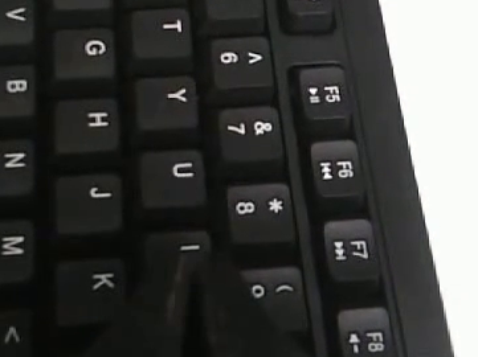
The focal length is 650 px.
**Question:** Along the approach direction, how far is the keyboard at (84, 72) past the fingertips?
a) 16 cm b) 11 cm c) 8 cm d) 5 cm
**Answer:** d

**Question:** In order to align with the keyboard, should the arm translate left or right?
a) right b) left
**Answer:** b

